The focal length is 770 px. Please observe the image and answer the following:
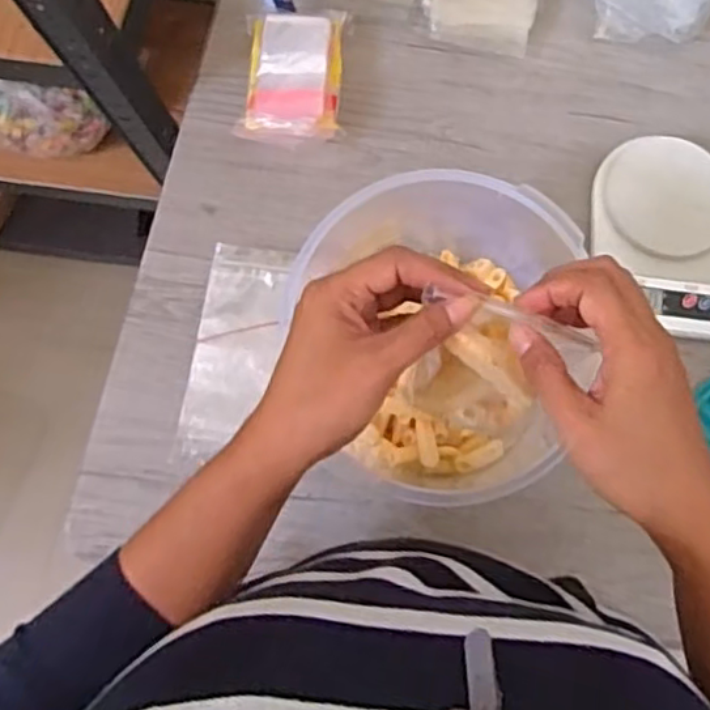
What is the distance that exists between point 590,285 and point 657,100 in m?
0.44

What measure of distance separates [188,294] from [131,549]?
0.33 meters

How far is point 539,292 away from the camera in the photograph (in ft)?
1.29

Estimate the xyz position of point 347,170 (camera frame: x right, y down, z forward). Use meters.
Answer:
(-0.005, -0.178, 0.716)

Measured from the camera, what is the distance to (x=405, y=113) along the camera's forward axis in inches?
28.56

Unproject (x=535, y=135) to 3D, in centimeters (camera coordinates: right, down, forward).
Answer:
(18.0, -21.7, 71.7)

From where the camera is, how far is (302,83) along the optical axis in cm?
68.9

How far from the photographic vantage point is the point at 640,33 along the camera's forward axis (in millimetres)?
691

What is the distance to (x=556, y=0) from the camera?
2.384 ft

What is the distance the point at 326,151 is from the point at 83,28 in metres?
0.24

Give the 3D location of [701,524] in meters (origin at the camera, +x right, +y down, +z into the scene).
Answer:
(0.159, 0.071, 0.367)

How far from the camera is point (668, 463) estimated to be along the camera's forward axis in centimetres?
36.3

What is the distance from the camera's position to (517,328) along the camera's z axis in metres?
0.40

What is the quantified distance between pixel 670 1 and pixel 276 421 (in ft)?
1.88

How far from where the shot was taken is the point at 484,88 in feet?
2.38

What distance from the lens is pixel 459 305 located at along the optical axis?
399mm
